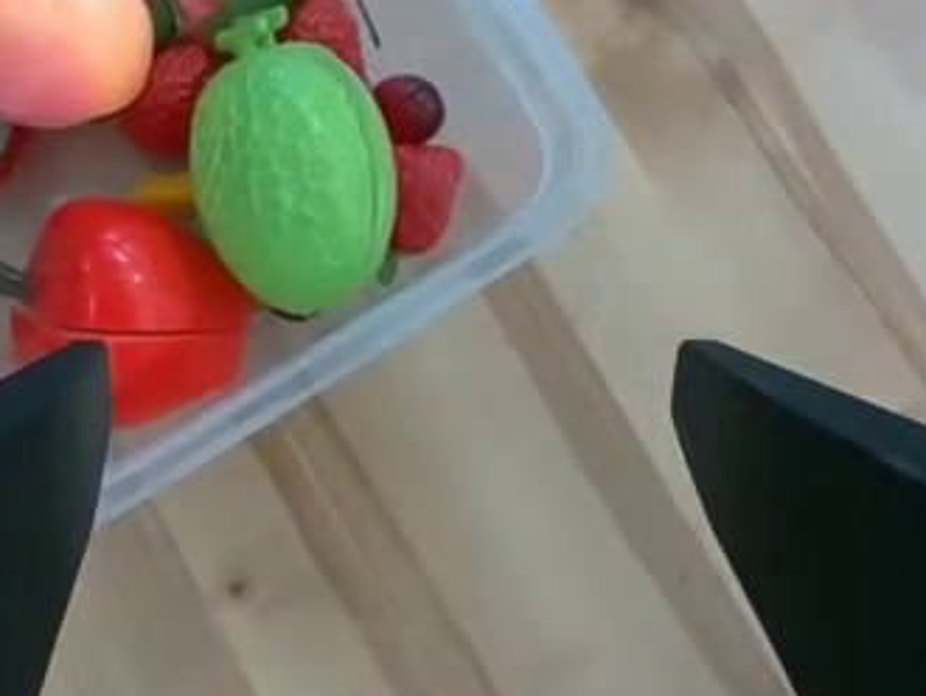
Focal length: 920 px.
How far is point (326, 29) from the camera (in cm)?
24.8
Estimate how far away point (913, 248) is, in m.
0.281
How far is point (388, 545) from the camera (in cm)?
26.1
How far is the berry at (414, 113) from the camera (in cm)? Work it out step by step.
True size ≈ 2.0 cm
Endpoints: (399, 76), (425, 141)
Apparent size = √((425 - 399)² + (141 - 76)²) = 70 px
Distance from the camera = focal length · true size / apparent size = 920 · 2.0 / 70 = 26.3 cm
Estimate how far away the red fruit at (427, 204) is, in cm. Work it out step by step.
True size ≈ 2.9 cm
Endpoints: (426, 252), (429, 148)
Apparent size = √((429 - 426)² + (252 - 148)²) = 104 px
Distance from the camera = focal length · true size / apparent size = 920 · 2.9 / 104 = 25.7 cm
